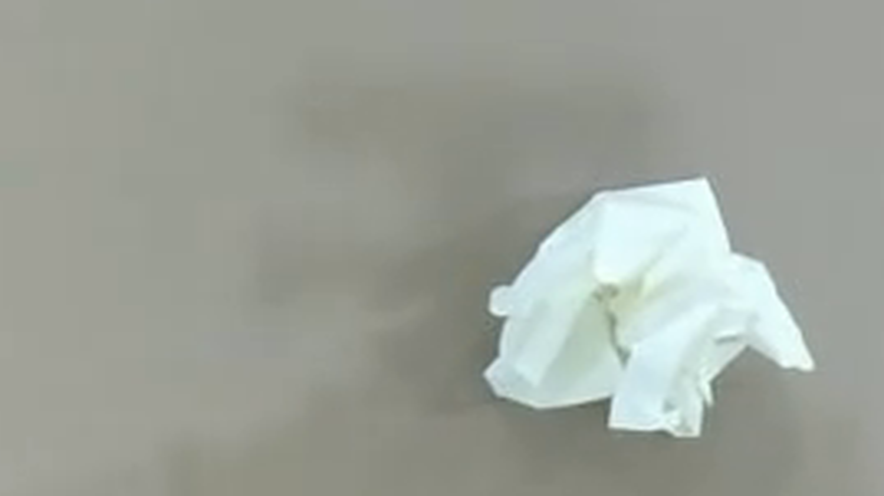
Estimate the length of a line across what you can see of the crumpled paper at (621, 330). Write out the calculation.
Real size ≈ 6.1 cm
Edges: (504, 399), (745, 257)
Apparent size = √((745 − 504)² + (399 − 257)²) = 280 px
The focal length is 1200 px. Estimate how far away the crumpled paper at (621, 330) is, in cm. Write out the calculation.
Distance = focal length × real size ÷ apparent size = 1200 × 6.1 ÷ 280 = 26.1 cm
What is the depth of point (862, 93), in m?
0.276
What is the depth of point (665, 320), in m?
0.243
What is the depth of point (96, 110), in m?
0.255
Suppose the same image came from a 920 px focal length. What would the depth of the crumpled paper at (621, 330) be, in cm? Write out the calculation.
Distance = focal length × real size ÷ apparent size = 920 × 6.1 ÷ 280 = 20.0 cm
